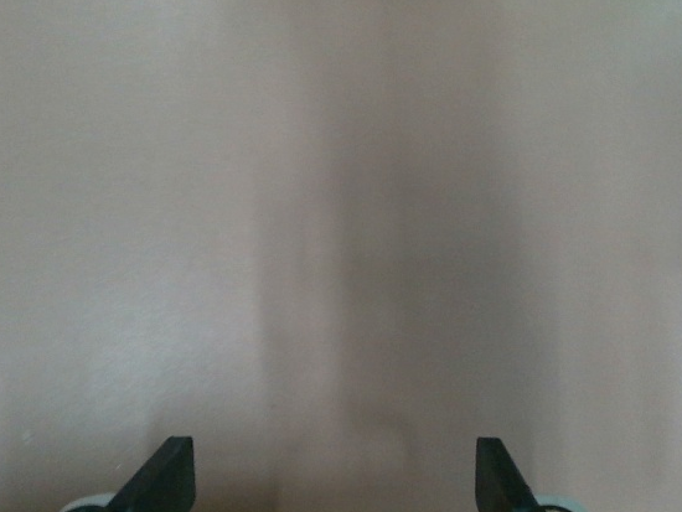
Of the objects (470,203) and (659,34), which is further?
(659,34)

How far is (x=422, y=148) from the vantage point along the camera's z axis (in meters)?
0.351

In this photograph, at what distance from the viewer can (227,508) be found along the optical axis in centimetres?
31.3

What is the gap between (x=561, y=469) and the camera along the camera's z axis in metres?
0.348

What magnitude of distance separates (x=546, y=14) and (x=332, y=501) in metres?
0.400

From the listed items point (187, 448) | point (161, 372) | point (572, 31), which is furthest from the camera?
point (572, 31)

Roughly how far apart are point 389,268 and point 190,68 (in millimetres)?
192

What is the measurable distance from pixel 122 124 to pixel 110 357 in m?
0.151

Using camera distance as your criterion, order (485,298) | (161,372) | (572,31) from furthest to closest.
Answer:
(572,31) > (485,298) > (161,372)

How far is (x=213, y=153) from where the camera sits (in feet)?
1.081

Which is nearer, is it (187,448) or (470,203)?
(187,448)

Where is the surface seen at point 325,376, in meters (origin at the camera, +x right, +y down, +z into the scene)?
(-0.010, 0.083, 0.329)

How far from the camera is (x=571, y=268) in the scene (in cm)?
36.2

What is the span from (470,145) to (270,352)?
0.685 feet

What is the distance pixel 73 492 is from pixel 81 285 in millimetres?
128

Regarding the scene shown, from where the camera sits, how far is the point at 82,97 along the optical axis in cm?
32.0

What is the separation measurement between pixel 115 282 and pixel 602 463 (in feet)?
1.232

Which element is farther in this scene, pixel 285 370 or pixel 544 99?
pixel 544 99

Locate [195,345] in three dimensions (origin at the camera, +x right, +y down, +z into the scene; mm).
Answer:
(-95, 59, 318)

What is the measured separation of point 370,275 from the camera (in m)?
0.339

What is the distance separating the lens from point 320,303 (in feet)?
1.090

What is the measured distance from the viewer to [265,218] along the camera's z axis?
0.331 meters

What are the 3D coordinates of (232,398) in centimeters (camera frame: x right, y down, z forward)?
(-7.1, 9.4, 31.9)
